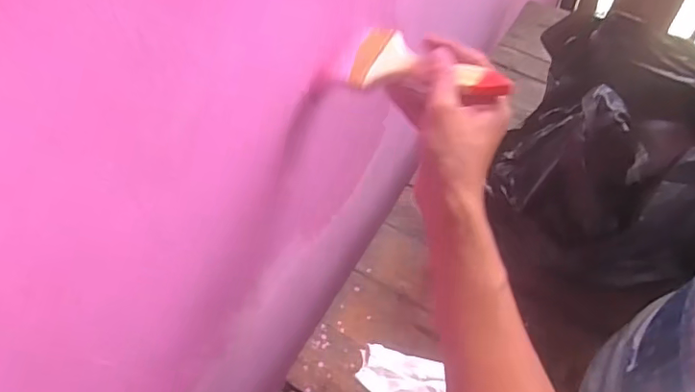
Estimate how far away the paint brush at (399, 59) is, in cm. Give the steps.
Opposite edges: (341, 64), (511, 81)
Real size parallel to the image plane: about 13.2 cm
Size in the image = sqrt((511 - 341)^2 + (81 - 64)^2) = 171 px
Focal length: about 560 px
Distance from the camera = focal length * real size / size in the image = 560 * 13.2 / 171 = 43.2 cm
